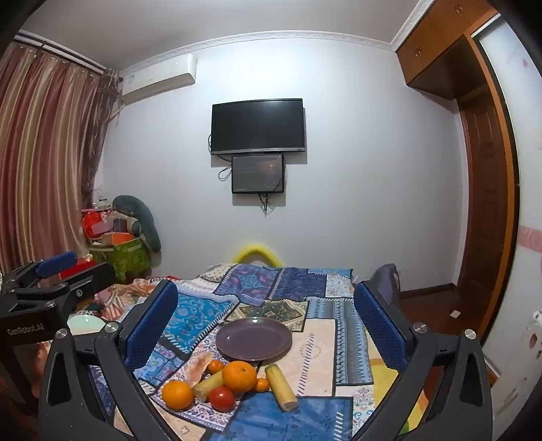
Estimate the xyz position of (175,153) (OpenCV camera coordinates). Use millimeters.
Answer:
(-769, -616, 1636)

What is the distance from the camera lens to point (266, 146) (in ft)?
4.875

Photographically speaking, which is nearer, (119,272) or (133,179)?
(119,272)

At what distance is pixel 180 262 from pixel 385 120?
2.183m

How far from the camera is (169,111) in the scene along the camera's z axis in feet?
5.216

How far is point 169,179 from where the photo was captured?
5.480 feet

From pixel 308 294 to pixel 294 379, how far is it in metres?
0.404

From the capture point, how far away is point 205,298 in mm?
700

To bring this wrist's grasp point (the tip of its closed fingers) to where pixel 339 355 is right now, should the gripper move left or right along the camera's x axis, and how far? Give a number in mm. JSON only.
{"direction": "right", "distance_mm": 178}

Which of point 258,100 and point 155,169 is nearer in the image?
point 258,100

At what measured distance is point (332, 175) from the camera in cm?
152.8

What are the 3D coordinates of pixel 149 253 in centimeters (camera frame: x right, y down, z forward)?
(-109.7, 27.6, 176.9)

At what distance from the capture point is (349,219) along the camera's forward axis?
155.8cm

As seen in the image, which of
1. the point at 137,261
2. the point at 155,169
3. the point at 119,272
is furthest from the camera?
the point at 155,169

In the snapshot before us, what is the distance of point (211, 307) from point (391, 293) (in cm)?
133.9

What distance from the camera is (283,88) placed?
146.6 centimetres

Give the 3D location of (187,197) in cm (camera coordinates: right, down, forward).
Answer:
(-64.8, -23.2, 167.4)

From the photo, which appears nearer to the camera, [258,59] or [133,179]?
[258,59]

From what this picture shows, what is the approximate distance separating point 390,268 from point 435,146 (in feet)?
4.037

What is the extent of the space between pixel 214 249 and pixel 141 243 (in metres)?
0.673

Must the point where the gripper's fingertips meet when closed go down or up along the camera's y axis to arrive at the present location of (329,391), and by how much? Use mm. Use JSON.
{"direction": "down", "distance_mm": 293}

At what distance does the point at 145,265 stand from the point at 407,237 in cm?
233.8

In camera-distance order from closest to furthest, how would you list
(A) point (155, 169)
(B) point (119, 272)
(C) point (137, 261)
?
(B) point (119, 272)
(C) point (137, 261)
(A) point (155, 169)

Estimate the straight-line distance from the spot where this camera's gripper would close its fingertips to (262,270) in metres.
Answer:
0.807

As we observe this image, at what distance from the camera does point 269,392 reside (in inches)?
12.45

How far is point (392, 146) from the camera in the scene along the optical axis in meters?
1.429

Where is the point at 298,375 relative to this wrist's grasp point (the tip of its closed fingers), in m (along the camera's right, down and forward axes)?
(0.072, 0.287, 0.234)
